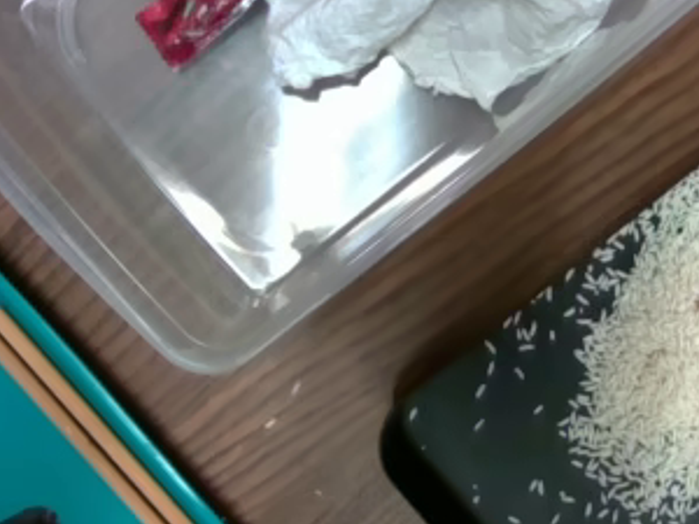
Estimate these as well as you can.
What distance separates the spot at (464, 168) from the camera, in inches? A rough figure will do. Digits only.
12
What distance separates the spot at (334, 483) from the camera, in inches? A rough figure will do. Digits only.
14
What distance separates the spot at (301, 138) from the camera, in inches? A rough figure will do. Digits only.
13
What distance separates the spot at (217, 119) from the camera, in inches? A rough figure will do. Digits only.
13
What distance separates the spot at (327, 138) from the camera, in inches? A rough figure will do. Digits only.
13
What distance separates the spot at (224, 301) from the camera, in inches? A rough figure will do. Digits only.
13
